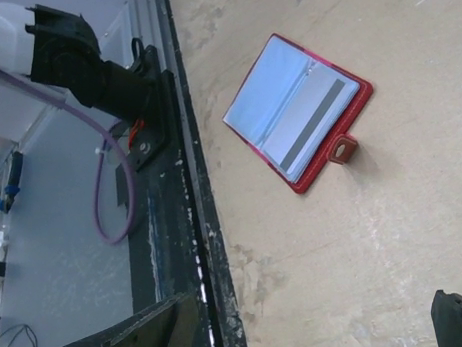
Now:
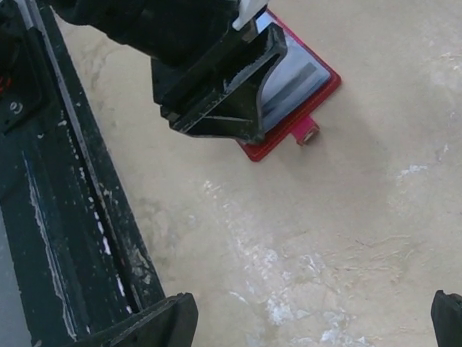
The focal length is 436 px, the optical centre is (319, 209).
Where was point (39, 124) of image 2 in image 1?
[161, 163]
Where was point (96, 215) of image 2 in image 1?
[197, 259]
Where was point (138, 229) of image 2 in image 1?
[231, 278]
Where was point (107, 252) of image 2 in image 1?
[203, 300]
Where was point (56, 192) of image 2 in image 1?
[169, 232]
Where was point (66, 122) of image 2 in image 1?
[182, 161]
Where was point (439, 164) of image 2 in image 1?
out of view
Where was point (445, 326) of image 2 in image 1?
on the gripper
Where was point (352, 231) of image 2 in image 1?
hidden
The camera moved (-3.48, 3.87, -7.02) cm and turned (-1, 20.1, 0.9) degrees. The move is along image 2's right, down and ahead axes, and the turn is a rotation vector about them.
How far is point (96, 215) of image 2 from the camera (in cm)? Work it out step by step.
Match in image 1: (197, 259)
Lens distortion: small
Corrected for the turn = (197, 259) rotated by (1, -20.1, -0.9) degrees = (7, 263)
Shift in x = 7 - 96 = -89 px
Pixels from centre = 7 - 319 = -312 px
Depth = (focal length * move right - pixels from centre * move ahead) / shift = (436 * (-3.48) - (-312) * (-7.02)) / (-89) = (-1517.28 - 2190.24) / (-89) = -3707.52 / (-89) = 41.7 cm
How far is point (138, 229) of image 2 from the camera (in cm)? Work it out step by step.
Match in image 1: (231, 278)
Lens distortion: small
Corrected for the turn = (231, 278) rotated by (1, -20.1, -0.9) degrees = (54, 283)
Shift in x = 54 - 138 = -84 px
Pixels from centre = 54 - 319 = -265 px
Depth = (focal length * move right - pixels from centre * move ahead) / shift = (436 * (-3.48) - (-265) * (-7.02)) / (-84) = (-1517.28 - 1860.3) / (-84) = -3377.58 / (-84) = 40.2 cm
